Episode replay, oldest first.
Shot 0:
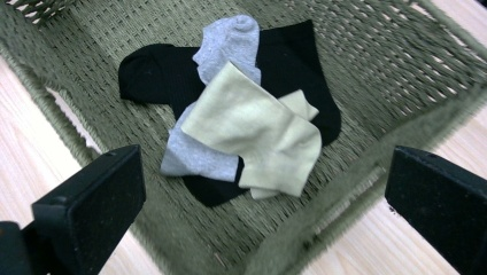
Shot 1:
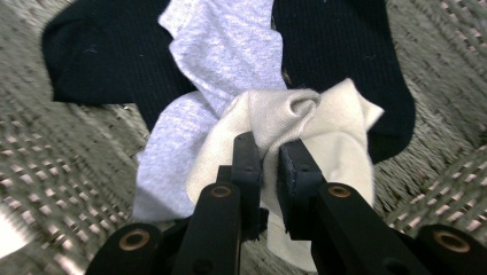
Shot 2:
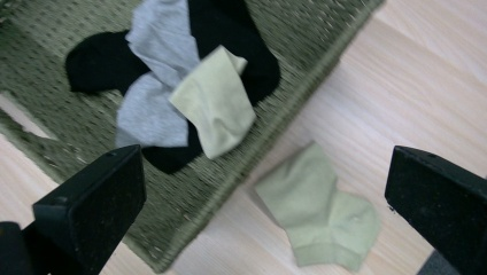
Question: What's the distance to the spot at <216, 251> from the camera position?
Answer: Maybe 11 inches.

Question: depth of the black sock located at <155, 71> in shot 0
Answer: The camera is 11 inches from the black sock located at <155, 71> in shot 0.

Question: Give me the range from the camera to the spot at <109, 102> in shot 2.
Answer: Roughly 12 inches.

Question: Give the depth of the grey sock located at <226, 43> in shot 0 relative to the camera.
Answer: Approximately 11 inches.

